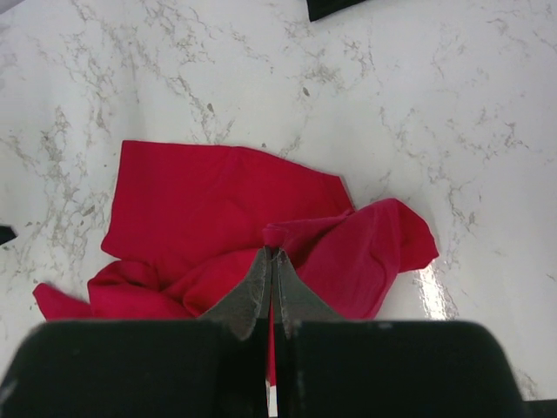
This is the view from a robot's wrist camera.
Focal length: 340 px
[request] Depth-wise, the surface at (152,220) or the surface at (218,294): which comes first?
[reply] the surface at (218,294)
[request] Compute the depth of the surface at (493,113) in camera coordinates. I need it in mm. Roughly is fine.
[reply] around 336 mm
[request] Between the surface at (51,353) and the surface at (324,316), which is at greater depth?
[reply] the surface at (324,316)
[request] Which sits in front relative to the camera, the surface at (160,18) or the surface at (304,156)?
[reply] the surface at (304,156)
